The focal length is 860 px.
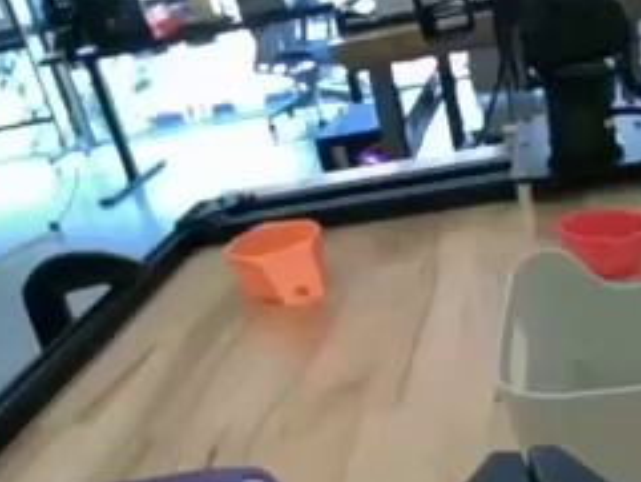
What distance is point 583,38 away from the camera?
26.31 inches

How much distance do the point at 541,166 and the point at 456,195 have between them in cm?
7.9

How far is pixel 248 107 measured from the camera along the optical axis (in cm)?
369.1

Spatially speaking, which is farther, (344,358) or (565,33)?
(565,33)

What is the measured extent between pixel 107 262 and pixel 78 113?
318.2cm

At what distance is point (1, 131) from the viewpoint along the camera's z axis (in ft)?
12.510

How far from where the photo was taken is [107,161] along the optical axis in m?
3.879

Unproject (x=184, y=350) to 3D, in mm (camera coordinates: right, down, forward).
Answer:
(-92, 77, 614)

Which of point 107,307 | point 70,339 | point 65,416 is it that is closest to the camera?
point 65,416

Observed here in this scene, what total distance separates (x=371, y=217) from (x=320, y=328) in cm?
21.5

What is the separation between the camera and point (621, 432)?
0.284 m

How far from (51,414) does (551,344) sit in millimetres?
335

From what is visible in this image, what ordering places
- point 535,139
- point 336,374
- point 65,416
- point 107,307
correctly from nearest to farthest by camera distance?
point 336,374 → point 65,416 → point 107,307 → point 535,139

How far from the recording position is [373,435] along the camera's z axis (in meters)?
0.442

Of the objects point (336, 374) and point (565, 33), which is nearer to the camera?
point (336, 374)

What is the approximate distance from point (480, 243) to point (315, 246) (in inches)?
5.03

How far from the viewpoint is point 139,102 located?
3709 mm

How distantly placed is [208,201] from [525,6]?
1.464ft

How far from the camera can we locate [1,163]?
13.067ft

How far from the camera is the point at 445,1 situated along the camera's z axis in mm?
595

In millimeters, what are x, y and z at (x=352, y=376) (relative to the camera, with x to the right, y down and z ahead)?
(20, 81, 510)

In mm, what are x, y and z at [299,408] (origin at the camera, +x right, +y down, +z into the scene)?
(-11, 96, 491)

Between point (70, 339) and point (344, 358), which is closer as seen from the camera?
point (344, 358)
